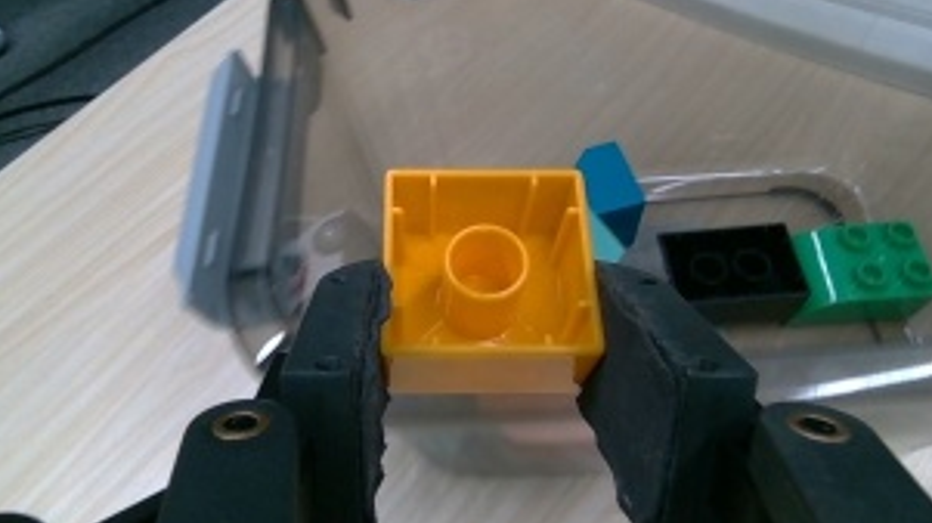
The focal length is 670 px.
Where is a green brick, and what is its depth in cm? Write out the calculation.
Position in the image: (871, 276)
Edge pixels: (863, 224), (867, 317)
Apparent span = √((867 − 863)² + (317 − 224)²) = 93 px
True span ≈ 3.5 cm
Depth = focal length × true span ÷ apparent span = 670 × 3.5 ÷ 93 = 25.2 cm
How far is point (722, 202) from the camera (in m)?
0.292
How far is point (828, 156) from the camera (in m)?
0.299
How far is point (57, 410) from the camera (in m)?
0.286
